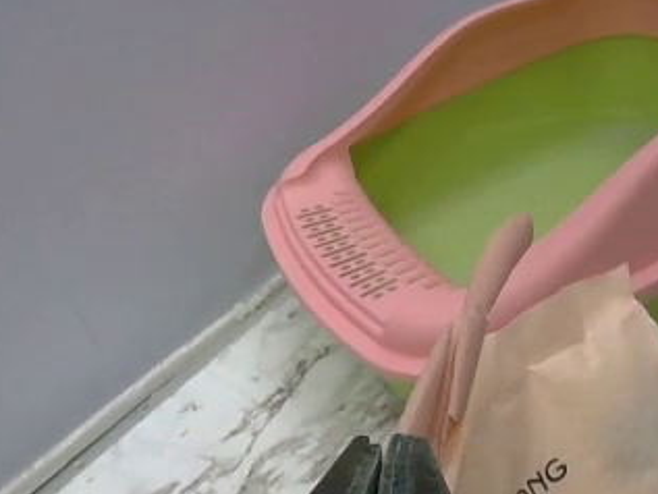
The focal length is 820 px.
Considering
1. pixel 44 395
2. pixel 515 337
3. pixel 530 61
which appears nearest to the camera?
pixel 515 337

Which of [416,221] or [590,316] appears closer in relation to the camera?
[590,316]

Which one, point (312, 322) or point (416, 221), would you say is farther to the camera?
point (416, 221)

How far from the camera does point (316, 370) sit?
0.573 m

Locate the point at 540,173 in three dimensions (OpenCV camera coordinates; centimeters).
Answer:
(17.6, -6.1, 67.2)

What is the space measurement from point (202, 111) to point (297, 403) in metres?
0.220

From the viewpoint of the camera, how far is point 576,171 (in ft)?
2.173

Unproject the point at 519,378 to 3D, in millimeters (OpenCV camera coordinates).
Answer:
(54, 37, 224)

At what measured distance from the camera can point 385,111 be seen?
24.20 inches

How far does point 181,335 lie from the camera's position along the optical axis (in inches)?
25.50

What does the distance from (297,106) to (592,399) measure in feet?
1.576

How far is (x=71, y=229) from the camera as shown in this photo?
567mm

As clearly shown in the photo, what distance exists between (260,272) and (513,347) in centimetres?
47.0

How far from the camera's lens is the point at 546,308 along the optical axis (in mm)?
236

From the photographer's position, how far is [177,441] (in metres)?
0.560

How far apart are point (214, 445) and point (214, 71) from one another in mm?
263

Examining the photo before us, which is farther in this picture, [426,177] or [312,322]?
[426,177]

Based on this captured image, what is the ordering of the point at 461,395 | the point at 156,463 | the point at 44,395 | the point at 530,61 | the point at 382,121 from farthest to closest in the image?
1. the point at 530,61
2. the point at 382,121
3. the point at 44,395
4. the point at 156,463
5. the point at 461,395

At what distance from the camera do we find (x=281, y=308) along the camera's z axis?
0.643 meters

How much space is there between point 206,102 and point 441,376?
0.451 metres

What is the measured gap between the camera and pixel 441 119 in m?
0.658

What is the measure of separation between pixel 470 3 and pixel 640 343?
59.3 cm

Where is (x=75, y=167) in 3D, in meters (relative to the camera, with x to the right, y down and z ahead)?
(-0.162, -0.050, 0.559)
